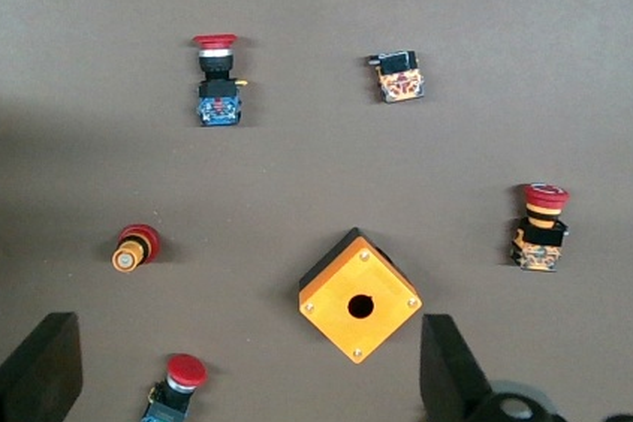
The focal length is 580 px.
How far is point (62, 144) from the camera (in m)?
0.519
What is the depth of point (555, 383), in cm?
55.8
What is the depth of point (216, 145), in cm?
52.2
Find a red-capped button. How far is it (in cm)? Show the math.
Location: (186, 368)
Opposite edges: (168, 371), (205, 371)
Size in pixels = 205 - 168 = 37 px
Actual size ≈ 3.5 cm
Depth = focal length · actual size / size in pixels = 580 · 3.5 / 37 = 54.9 cm
